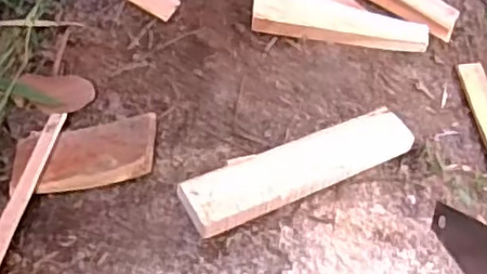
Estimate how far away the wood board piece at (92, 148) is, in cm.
81.6
